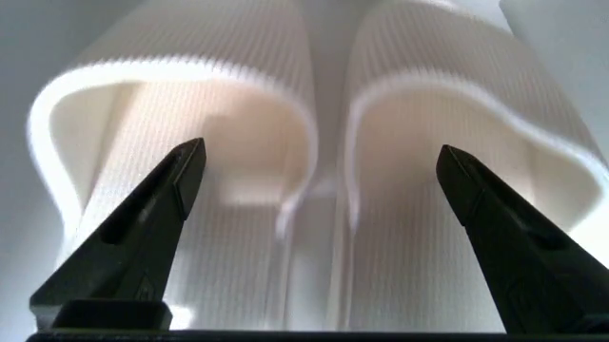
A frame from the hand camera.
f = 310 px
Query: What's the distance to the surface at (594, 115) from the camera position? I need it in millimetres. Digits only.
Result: 178
